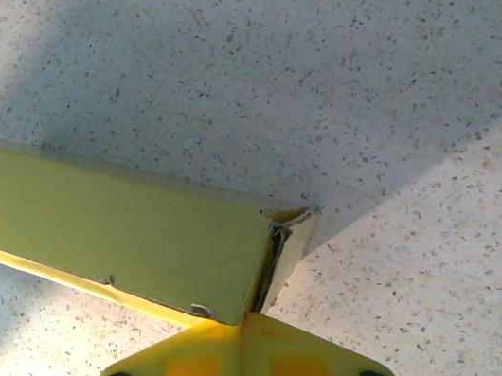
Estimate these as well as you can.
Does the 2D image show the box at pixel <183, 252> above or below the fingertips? The box at pixel <183, 252> appears above the fingertips in the 2D image.
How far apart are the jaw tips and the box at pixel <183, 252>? Right now, the box at pixel <183, 252> is 1.1in from the gripper tips.
